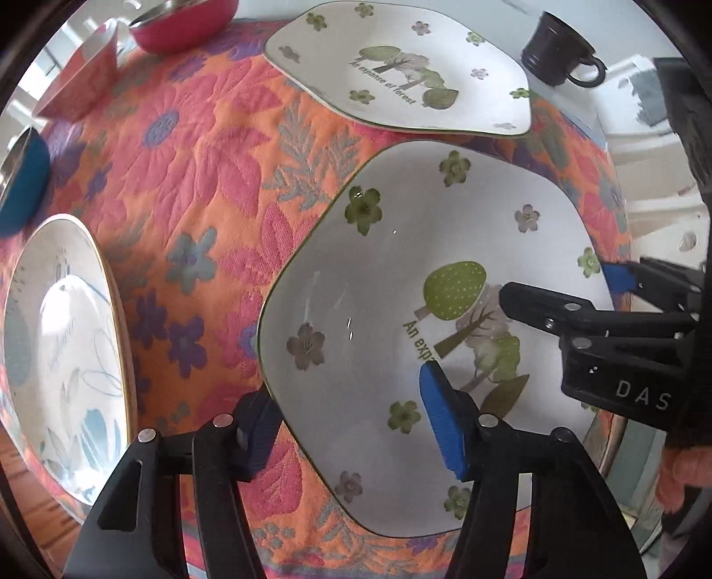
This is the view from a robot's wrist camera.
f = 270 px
In camera coordinates, the floral cloth at (200, 177) has a depth of 0.132m.
The z-distance from the camera to the spot at pixel (199, 240) is 0.128m.
Along the camera's viewing axis, the spot at pixel (214, 230) is 0.128m out.
